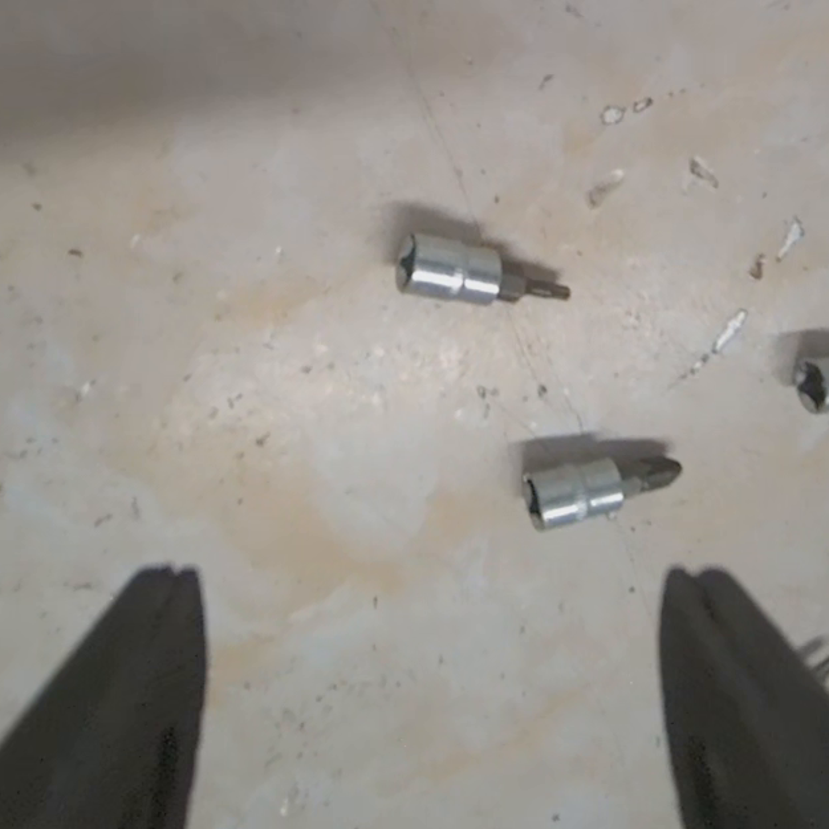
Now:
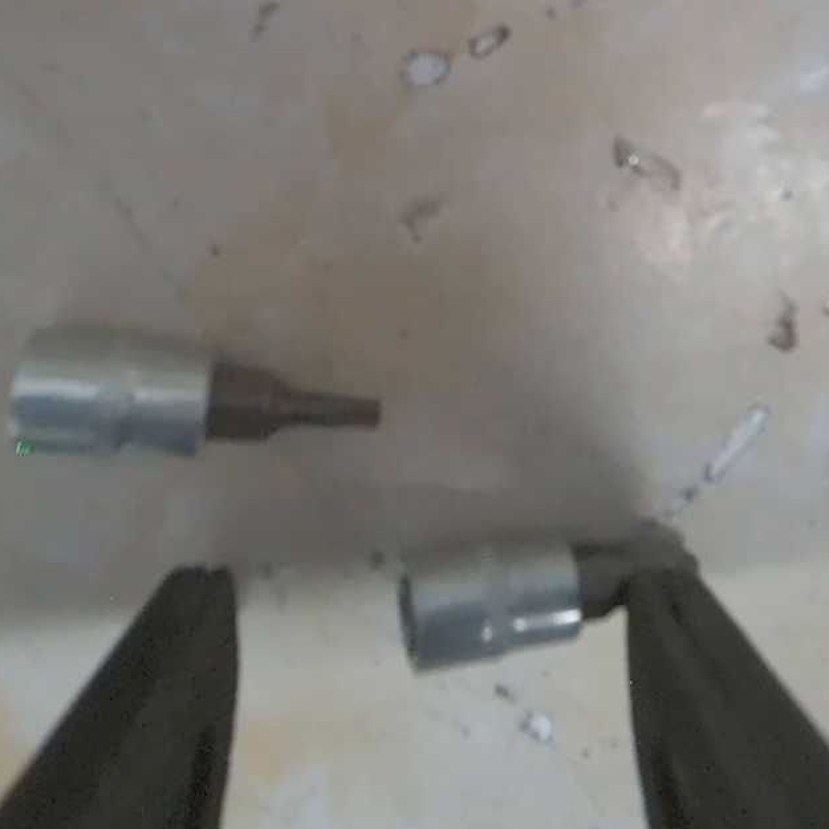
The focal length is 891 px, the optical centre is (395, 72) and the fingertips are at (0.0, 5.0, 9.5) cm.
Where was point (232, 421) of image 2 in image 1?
[510, 284]
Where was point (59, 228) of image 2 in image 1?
[423, 178]
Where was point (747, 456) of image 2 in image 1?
[734, 339]
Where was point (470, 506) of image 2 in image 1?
[598, 360]
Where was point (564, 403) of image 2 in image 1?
[651, 301]
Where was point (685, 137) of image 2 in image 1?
[721, 162]
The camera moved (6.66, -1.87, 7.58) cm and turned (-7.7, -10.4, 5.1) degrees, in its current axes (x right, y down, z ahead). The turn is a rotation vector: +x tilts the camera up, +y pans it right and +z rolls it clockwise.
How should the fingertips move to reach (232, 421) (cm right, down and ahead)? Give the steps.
In image 1: (510, 284)
Lens distortion: small
Without the rotation = (510, 284) rotated by (7.7, 10.4, -5.1) degrees = (690, 148)
Shift in x = 690 - 232 = 458 px
Pixels from centre = 690 - 395 = 295 px
Depth = (focal length · move right - pixels from centre · move ahead) / shift = (891 · 6.66 - 295 · 7.58) / 458 = (5934.06 - 2236.1) / 458 = 3697.96 / 458 = 8.1 cm
Right of the camera ≈ -1.5 cm
Down from the camera ≈ 2.9 cm
From the fingertips = (right, down, depth) - fingertips = (-1.5, 2.9, 8.1) - (0.0, 5.0, 9.5) = (-1.5, -2.1, -1.4) cm
Between the fingers? no
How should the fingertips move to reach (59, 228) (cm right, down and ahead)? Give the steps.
In image 1: (423, 178)
Lens distortion: small
Without the rotation = (423, 178) rotated by (7.7, 10.4, -5.1) degrees = (591, 48)
Shift in x = 591 - 59 = 532 px
Pixels from centre = 591 - 395 = 196 px
Depth = (focal length · move right - pixels from centre · move ahead) / shift = (891 · 6.66 - 196 · 7.58) / 532 = (5934.06 - 1485.68) / 532 = 4448.38 / 532 = 8.4 cm
Right of the camera = (x - centre x) · depth / focal length = (59 - 395) · 8.4 / 891 = -3.2 cm
Down from the camera = (y - centre y) · depth / focal length = (228 - 72) · 8.4 / 891 = 1.5 cm
From the fingertips = (right, down, depth) - fingertips = (-3.2, 1.5, 8.4) - (0.0, 5.0, 9.5) = (-3.2, -3.5, -1.1) cm
Between the fingers? no
